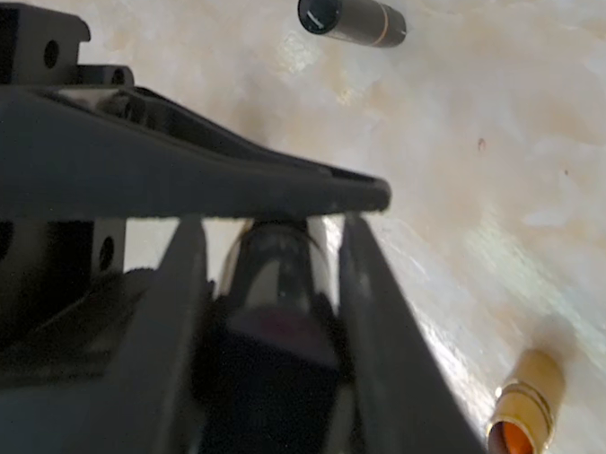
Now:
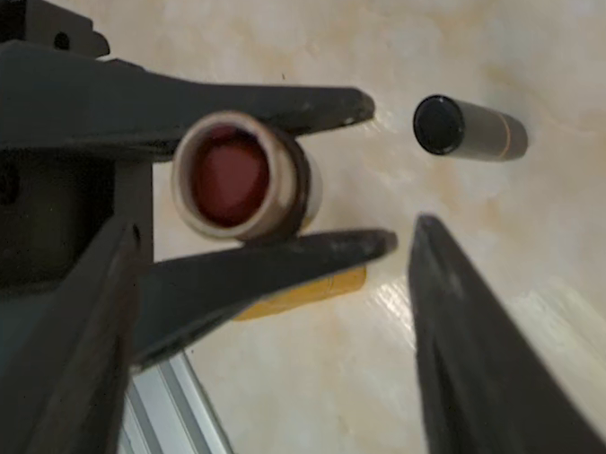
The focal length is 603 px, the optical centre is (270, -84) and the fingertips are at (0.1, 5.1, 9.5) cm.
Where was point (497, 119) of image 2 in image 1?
[377, 8]
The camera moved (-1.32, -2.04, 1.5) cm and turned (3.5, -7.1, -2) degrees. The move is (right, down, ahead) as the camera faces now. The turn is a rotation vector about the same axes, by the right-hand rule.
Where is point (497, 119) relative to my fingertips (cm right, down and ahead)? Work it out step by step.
Match in image 1: (377, 8)
Lens distortion: small, but non-square pixels can throw off triangulation
Depth by eye ≈ 23.8 cm
Right of the camera ≈ 9.0 cm
Down from the camera ≈ 7.5 cm
Offset = (right, down, depth) - fingertips = (9.0, 7.5, 23.8) - (0.1, 5.1, 9.5) = (8.9, 2.4, 14.3) cm
Between the fingers? no
